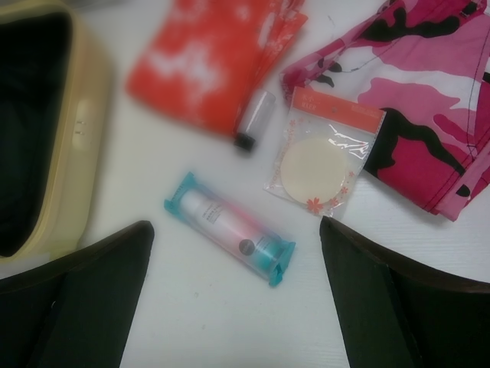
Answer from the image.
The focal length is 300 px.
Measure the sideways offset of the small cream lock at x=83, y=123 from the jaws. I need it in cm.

Left by 24.0 cm

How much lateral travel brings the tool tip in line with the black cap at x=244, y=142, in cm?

Right by 0.4 cm

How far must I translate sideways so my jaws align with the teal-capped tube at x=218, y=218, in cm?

Left by 3.2 cm

